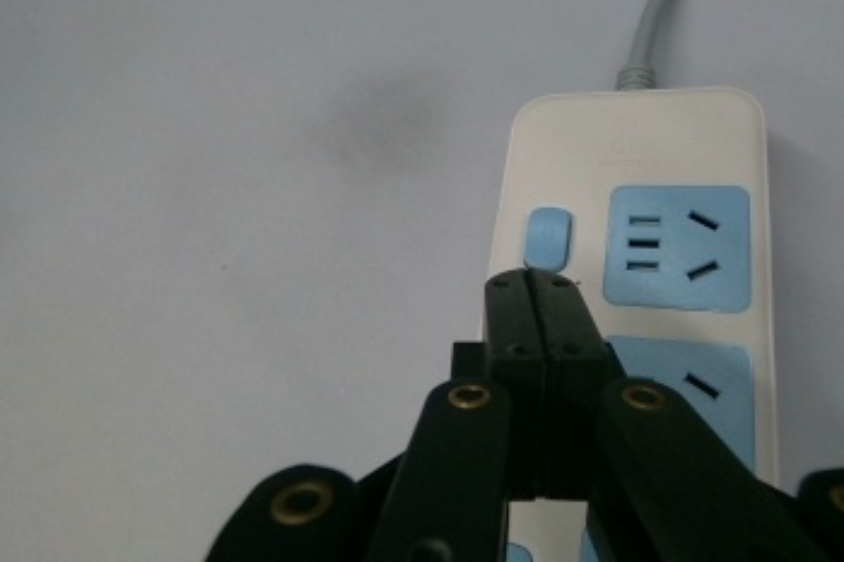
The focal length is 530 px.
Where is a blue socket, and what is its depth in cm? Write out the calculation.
Position in the image: (678, 247)
Edges: (608, 249), (751, 249)
Apparent span = 751 − 608 = 143 px
True span ≈ 3.4 cm
Depth = focal length × true span / apparent span = 530 × 3.4 / 143 = 12.6 cm
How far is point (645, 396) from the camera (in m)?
0.071
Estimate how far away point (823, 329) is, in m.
0.142
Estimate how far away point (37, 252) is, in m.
0.243
